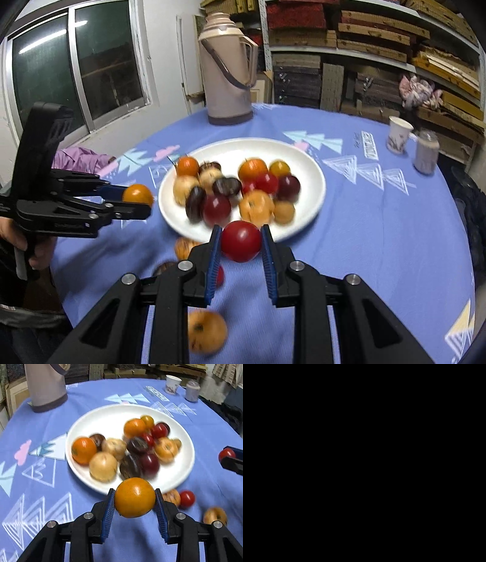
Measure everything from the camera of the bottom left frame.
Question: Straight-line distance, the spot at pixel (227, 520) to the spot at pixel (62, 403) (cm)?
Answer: 57.7 centimetres

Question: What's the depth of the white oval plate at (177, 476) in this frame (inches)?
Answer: 7.9 inches

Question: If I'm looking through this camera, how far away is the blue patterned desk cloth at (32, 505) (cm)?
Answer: 17.7 centimetres

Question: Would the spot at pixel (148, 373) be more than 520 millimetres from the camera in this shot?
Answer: yes

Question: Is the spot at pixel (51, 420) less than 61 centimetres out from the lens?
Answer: yes

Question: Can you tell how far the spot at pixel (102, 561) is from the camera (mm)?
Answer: 134 millimetres

